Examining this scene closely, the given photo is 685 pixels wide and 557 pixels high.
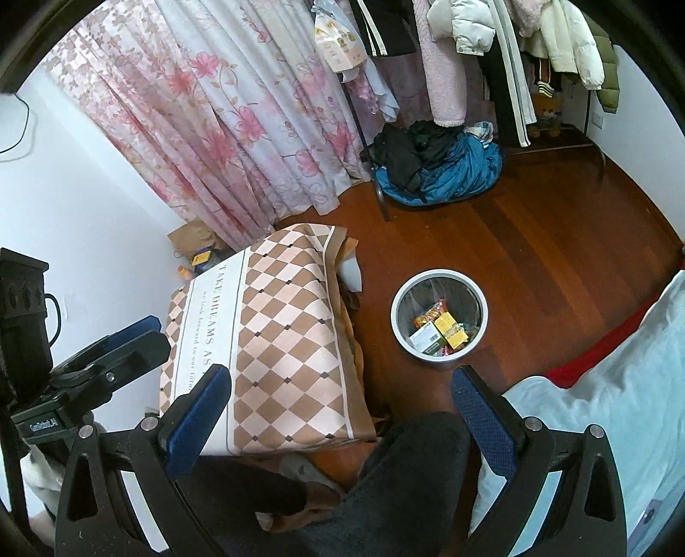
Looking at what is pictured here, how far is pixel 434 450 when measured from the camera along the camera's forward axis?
1.084ft

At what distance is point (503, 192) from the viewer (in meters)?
1.031

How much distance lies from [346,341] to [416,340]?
257 millimetres

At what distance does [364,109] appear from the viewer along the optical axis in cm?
97.9

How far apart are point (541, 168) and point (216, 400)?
1620 millimetres

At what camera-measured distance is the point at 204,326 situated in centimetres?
67.6

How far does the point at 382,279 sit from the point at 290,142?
73.2 centimetres

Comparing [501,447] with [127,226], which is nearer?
[501,447]

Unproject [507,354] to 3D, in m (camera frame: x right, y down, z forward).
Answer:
(0.552, 0.207, 0.732)

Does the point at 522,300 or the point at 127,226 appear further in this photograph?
the point at 127,226

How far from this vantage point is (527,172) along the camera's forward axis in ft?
3.374

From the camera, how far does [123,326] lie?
33.86 inches

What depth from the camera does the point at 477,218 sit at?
3.359 feet

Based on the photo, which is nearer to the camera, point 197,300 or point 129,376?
point 129,376

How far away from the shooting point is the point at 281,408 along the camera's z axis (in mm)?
475

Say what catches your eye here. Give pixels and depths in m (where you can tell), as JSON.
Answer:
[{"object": "yellow box", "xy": [449, 330], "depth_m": 0.708}, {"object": "light blue duvet", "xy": [620, 386]}, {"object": "checkered cloth", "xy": [278, 321], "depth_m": 0.583}]

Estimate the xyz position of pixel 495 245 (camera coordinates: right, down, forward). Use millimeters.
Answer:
(631, -188, 930)

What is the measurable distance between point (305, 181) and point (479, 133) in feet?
2.788
